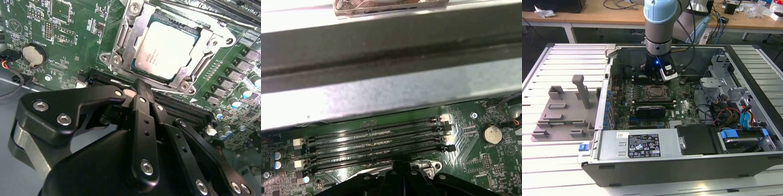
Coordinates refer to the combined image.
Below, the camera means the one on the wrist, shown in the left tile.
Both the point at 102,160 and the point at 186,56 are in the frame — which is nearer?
the point at 102,160

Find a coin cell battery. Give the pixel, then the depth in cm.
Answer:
(32, 55), 15.6 cm

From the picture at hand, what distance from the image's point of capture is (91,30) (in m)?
0.141

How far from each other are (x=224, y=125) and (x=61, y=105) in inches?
7.45

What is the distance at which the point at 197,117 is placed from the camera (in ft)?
0.603

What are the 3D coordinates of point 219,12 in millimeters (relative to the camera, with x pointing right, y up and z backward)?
(68, 64, -121)

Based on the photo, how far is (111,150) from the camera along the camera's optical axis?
7.2 cm

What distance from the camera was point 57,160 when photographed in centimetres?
6.4

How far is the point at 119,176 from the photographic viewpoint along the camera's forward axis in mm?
63

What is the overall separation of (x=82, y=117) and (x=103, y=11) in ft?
0.303

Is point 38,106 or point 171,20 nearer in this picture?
point 38,106

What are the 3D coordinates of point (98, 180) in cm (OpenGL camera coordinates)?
(-1.2, -3.0, -5.8)

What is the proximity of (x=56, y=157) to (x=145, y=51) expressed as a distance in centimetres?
10.7

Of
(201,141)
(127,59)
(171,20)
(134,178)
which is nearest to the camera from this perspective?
(134,178)

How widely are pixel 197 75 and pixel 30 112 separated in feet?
0.450

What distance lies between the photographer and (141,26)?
0.420ft

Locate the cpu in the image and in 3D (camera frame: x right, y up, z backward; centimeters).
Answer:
(167, 51), at (3.2, 3.9, -13.7)

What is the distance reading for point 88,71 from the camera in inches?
6.60

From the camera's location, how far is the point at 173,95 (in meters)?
0.174
